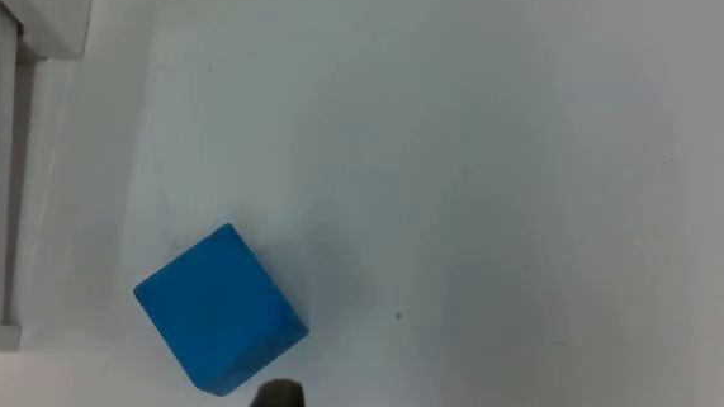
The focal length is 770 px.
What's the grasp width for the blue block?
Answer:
4.8 cm
